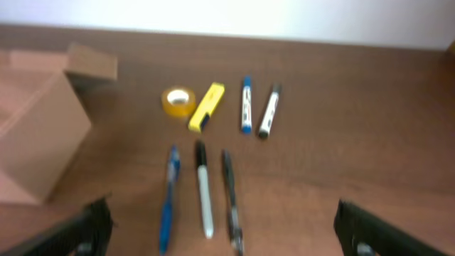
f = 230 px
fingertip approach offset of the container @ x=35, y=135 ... 15.3 centimeters
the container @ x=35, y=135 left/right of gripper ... left
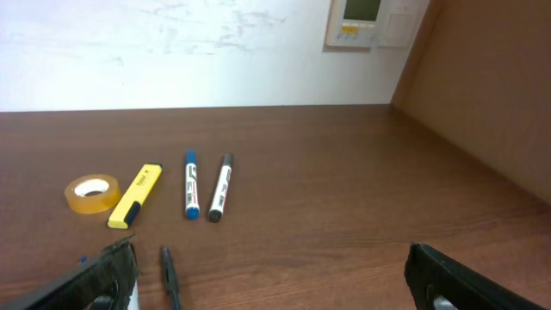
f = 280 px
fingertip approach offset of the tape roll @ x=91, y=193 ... 22.1 centimeters
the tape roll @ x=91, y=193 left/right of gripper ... left
